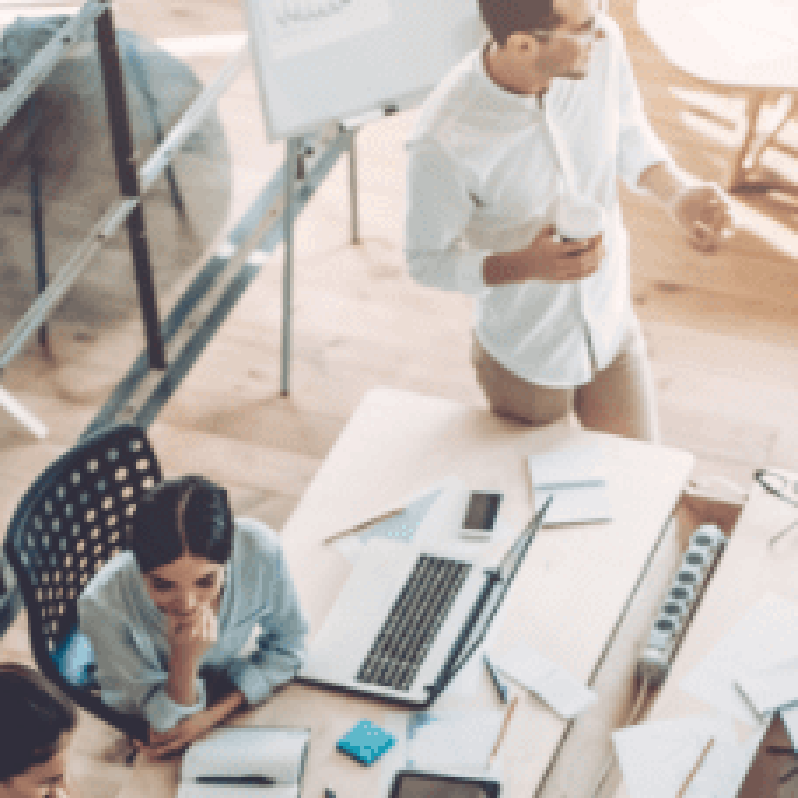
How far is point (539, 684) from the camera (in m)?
3.648
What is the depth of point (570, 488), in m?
4.012
